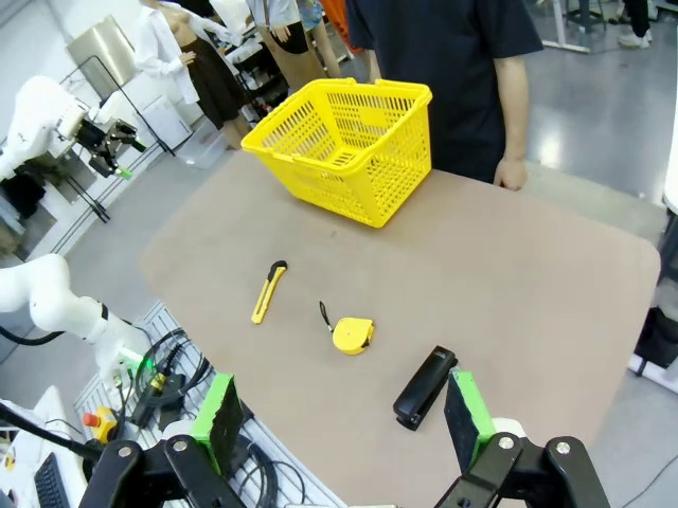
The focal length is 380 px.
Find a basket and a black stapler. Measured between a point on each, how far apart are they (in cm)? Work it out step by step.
Basket: pixel (346, 143), depth ≈ 93.4 cm
Black stapler: pixel (415, 401), depth ≈ 46.5 cm
Gap across the image ≈ 48.4 cm
Depth gap = 93.4 − 46.5 = 46.9 cm
Total distance = √(gap across the image² + depth gap²) = √(48.4² + 46.9²) = 67.4 cm
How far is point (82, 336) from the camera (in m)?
0.83
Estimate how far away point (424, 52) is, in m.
0.75
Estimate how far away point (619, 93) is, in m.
2.00
